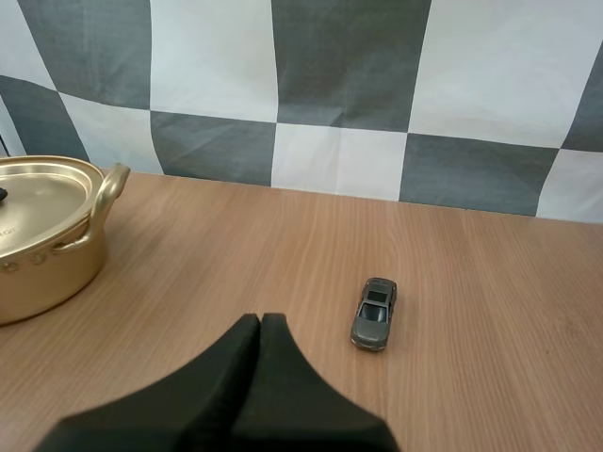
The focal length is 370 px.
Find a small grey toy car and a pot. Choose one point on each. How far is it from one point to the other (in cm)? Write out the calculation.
Small grey toy car: pixel (375, 306), depth ≈ 26.8 cm
Pot: pixel (55, 207), depth ≈ 28.0 cm
Gap across the image ≈ 25.6 cm
Depth gap = 28.0 - 26.8 = 1.2 cm
Total distance = sqrt(gap across the image^2 + depth gap^2) = sqrt(25.6^2 + 1.2^2) = 25.6 cm
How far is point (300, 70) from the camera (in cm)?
40.5
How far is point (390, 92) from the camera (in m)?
0.40
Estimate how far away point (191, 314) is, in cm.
28.4
